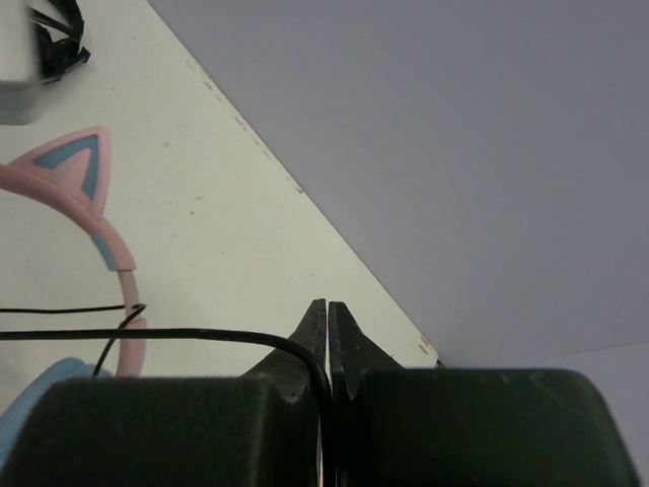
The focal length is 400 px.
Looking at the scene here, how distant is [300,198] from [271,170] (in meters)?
0.071

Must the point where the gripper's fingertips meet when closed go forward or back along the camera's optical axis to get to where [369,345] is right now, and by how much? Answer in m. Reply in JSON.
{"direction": "back", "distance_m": 0.049}

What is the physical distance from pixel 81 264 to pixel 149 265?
0.075 m

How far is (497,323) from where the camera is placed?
722 mm

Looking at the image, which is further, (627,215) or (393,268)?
(393,268)

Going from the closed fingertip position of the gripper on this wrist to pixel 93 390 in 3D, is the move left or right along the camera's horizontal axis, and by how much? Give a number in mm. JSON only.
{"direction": "left", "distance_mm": 18}

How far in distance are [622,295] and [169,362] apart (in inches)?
25.20

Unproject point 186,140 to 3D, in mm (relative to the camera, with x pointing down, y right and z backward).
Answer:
(-159, -216, -597)

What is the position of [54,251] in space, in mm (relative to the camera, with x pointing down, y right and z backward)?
(5, -303, -435)

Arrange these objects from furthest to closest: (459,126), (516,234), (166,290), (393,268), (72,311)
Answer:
(393,268), (516,234), (459,126), (166,290), (72,311)

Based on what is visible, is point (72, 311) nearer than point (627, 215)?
Yes

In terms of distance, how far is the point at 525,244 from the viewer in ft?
1.986

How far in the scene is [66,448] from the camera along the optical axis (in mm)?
30

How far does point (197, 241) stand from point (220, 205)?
0.246 ft

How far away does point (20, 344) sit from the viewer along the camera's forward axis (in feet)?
1.276

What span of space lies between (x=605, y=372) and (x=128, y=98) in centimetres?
82.6

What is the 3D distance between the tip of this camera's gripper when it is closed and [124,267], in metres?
0.138

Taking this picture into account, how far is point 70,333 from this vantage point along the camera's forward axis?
410 mm

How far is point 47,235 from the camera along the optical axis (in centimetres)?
43.5

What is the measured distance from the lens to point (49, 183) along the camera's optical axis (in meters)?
0.206

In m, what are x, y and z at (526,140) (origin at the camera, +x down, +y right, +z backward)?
(-0.138, 0.258, -0.517)

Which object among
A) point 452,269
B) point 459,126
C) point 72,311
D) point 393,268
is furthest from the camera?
point 393,268

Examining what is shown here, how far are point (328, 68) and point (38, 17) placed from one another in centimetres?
35.9

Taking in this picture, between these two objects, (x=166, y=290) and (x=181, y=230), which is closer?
(x=166, y=290)

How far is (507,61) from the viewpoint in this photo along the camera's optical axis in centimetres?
47.3

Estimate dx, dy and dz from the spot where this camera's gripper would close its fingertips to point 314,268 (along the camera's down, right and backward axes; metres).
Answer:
(0.014, -0.023, -0.536)

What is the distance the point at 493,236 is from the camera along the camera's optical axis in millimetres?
623
